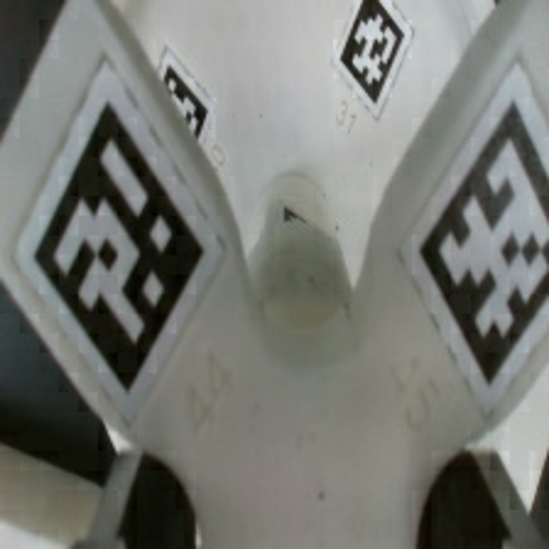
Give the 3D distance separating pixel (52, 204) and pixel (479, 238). About 2.7 inches.
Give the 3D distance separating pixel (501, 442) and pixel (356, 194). About 3.5 inches.
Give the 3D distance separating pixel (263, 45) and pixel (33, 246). About 4.9 inches.
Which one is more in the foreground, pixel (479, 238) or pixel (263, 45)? Pixel (479, 238).
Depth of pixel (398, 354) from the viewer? About 2.6 inches.
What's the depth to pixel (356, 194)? About 7.1 inches.
